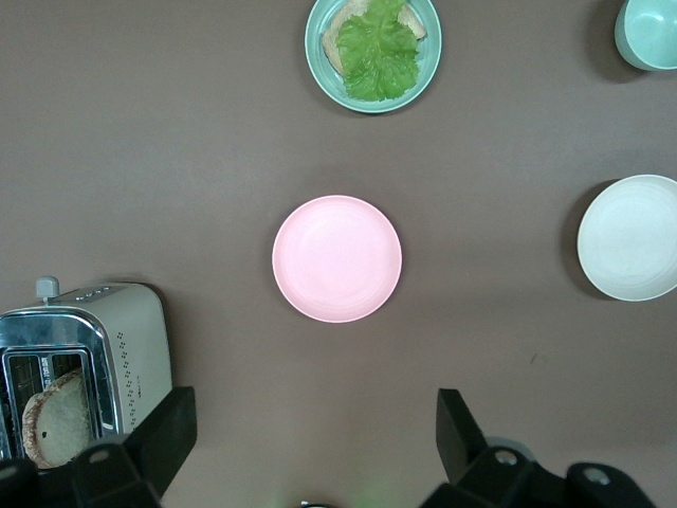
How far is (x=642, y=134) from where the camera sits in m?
0.634

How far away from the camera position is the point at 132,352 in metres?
0.549

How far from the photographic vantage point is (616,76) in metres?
0.623

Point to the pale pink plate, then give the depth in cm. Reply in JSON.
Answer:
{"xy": [335, 258], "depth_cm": 65.3}

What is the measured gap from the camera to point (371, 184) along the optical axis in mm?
643

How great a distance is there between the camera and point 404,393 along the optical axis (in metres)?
0.688

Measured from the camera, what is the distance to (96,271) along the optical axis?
0.657 metres

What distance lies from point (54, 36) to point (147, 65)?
141 mm

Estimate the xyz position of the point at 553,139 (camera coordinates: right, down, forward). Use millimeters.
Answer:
(330, -186, 635)

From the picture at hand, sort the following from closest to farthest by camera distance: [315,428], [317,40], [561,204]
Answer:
[317,40]
[561,204]
[315,428]

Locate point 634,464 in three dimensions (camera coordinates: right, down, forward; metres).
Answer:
(0.509, 0.358, 0.709)

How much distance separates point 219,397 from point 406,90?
57.6cm

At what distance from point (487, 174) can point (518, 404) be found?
15.40 inches

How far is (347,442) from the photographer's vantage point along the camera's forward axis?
2.295 feet

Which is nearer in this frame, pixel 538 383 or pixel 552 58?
pixel 552 58

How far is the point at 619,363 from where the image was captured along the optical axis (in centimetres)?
68.4

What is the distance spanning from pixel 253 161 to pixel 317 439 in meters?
0.474
